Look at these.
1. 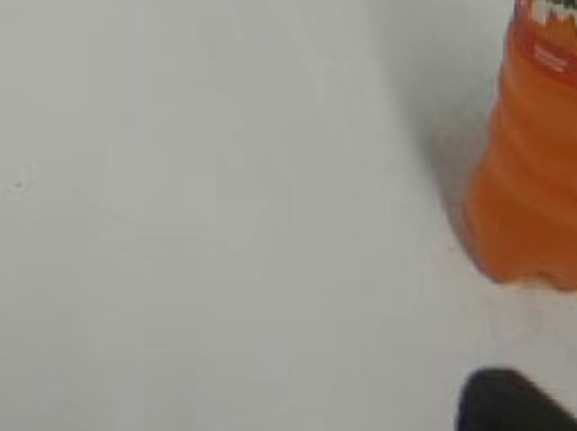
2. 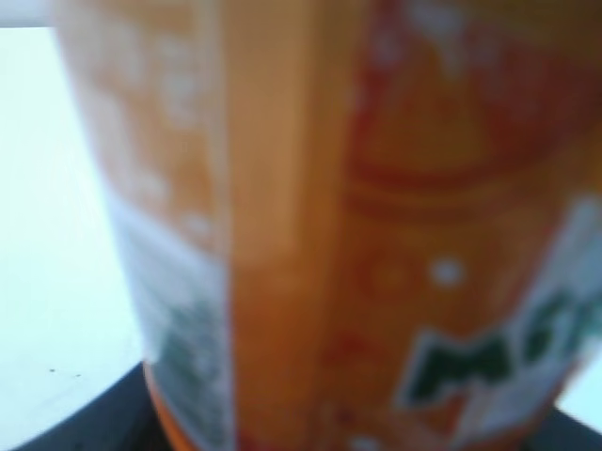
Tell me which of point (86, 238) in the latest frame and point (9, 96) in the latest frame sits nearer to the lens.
point (86, 238) in the latest frame
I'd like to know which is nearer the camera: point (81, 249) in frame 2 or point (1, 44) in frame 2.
point (81, 249) in frame 2
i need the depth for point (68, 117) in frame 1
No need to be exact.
53 centimetres
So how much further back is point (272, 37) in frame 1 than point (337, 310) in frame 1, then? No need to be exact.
12 centimetres
